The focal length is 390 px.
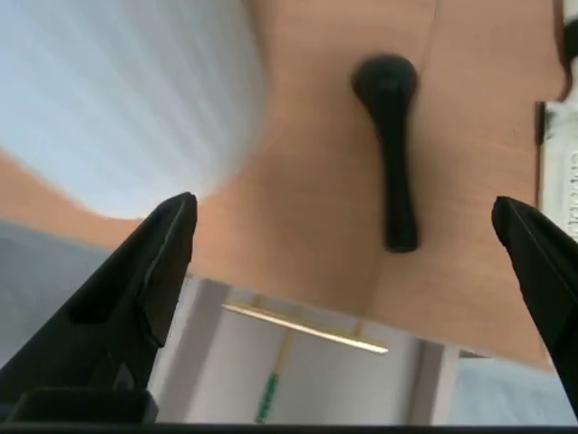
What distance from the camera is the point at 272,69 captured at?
28.9 centimetres

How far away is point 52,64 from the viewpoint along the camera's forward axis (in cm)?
12.4

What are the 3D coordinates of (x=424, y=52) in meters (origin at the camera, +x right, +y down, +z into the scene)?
(0.106, -0.128, 0.297)

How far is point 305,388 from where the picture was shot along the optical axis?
1.897 feet

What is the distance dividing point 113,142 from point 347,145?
0.15 m

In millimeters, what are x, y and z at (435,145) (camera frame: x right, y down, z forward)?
(102, -50, 265)

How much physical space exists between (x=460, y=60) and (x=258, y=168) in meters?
0.18

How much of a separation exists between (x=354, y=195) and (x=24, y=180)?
0.733 feet

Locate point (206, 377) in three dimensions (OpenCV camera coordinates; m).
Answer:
(-0.122, 0.242, 0.600)

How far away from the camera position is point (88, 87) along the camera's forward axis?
0.452 feet

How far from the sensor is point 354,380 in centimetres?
57.3

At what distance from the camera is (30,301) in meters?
1.09

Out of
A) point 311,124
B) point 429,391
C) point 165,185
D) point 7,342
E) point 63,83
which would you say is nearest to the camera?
point 63,83

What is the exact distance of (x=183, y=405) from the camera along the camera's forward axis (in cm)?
56.6

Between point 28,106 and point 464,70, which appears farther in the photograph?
point 464,70

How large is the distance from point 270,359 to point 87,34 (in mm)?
547

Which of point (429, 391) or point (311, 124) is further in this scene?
point (429, 391)

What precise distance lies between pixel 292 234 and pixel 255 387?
1.375 feet

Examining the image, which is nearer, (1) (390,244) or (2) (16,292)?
(1) (390,244)

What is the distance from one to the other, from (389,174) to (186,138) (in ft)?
0.41

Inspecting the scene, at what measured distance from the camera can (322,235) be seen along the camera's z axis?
0.807 feet

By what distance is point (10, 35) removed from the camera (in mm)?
111

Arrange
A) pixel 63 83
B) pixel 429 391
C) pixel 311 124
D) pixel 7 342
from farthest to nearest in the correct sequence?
pixel 7 342
pixel 429 391
pixel 311 124
pixel 63 83
